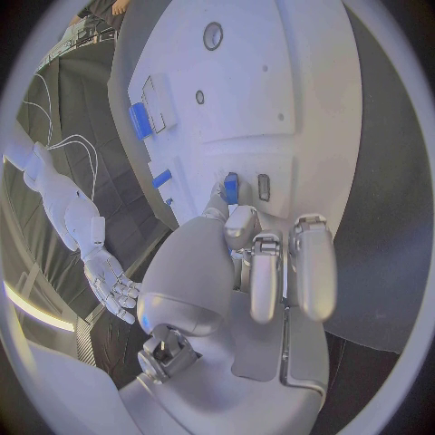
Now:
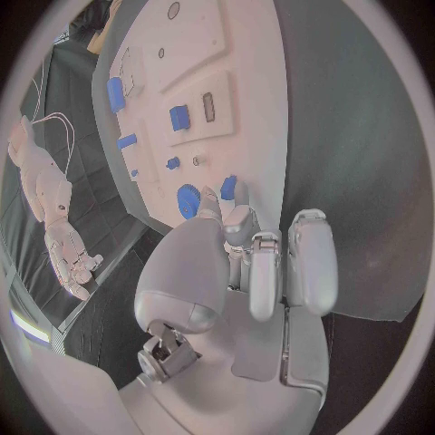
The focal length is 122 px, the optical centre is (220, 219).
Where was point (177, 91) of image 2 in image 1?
[223, 149]
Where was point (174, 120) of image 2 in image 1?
[225, 192]
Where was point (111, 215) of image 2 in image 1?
[137, 214]
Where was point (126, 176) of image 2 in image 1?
[156, 191]
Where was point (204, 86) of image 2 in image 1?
[260, 164]
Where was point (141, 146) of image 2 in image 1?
[178, 184]
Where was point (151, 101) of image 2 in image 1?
[188, 144]
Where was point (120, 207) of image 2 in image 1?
[146, 205]
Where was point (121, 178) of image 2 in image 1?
[150, 190]
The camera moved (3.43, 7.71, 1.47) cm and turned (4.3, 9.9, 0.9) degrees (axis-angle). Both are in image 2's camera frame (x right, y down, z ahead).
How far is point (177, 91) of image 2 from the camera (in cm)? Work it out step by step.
Same point in image 1: (223, 149)
Lens distortion: too large to triangulate
Estimated depth ~ 11.7 cm
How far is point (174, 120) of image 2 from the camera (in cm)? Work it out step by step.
Same point in image 1: (225, 192)
Lens distortion: too large to triangulate
Estimated depth ~ 11.6 cm
